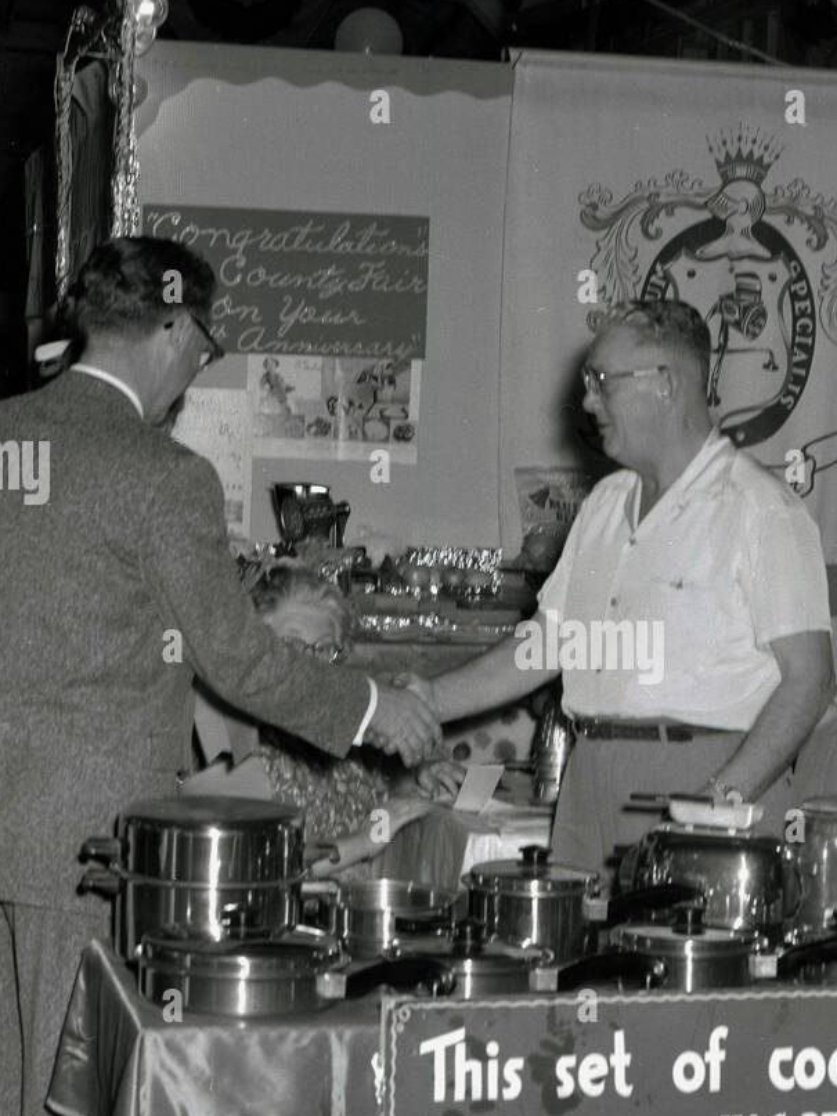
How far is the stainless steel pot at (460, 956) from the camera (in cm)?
250.2
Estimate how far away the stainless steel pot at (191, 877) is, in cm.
260.0
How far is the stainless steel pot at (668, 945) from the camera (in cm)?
250.8
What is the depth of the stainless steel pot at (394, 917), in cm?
281.6
